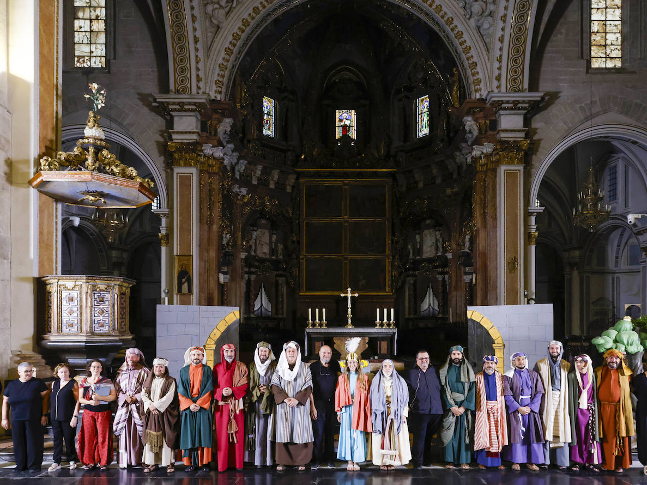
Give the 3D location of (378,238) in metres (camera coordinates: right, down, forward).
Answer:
(1.66, -0.12, 20.98)

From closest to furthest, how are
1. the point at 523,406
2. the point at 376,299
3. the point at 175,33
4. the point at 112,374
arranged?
the point at 523,406 < the point at 112,374 < the point at 175,33 < the point at 376,299

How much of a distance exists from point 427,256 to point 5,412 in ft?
46.1

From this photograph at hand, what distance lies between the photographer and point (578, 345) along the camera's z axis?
61.2 feet

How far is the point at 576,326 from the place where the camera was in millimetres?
23205

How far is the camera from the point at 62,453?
8.53 meters

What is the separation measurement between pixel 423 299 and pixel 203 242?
701cm

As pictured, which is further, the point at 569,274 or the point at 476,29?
the point at 569,274

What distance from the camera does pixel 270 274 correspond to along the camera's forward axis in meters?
20.6

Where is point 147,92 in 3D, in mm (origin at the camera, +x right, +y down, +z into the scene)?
(-4280, -3650, 17072)

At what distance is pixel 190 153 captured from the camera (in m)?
16.4

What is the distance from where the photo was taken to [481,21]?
53.8ft

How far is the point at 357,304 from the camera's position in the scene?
20629 mm

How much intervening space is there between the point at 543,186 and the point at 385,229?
574 cm

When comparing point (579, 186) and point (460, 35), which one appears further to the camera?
point (579, 186)

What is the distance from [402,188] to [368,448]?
1368 cm

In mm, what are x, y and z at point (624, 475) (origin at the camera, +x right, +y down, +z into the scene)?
(3377, 2615, 7785)

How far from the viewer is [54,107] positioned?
33.3 feet

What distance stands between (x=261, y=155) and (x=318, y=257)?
3.49 m

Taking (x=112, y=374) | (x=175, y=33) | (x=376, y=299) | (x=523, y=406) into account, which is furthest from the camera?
(x=376, y=299)

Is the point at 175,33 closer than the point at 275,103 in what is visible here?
Yes

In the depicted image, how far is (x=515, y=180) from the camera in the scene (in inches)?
640

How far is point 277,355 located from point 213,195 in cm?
535
